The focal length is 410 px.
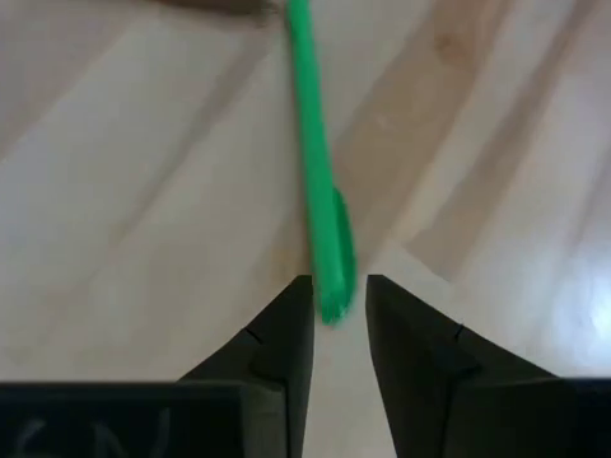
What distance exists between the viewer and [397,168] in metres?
0.188

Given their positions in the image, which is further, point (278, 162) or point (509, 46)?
point (509, 46)

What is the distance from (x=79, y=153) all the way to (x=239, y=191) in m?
0.057

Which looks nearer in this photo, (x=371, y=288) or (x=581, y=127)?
(x=371, y=288)

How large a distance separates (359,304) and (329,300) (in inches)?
0.61

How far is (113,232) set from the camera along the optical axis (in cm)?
14.6

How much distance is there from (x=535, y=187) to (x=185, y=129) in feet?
0.581

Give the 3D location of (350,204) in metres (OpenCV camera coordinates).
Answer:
(0.019, -0.011, 0.178)

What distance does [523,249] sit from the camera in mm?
210

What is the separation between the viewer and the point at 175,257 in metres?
0.153

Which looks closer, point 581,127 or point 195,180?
point 195,180

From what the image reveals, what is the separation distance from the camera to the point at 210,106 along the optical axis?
161 mm

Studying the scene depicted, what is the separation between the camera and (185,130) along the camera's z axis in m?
0.157

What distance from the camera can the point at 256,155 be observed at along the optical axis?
0.166 m

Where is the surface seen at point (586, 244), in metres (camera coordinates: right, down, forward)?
(0.155, 0.009, 0.226)

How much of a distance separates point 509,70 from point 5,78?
8.85 inches

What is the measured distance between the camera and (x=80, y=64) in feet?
0.482
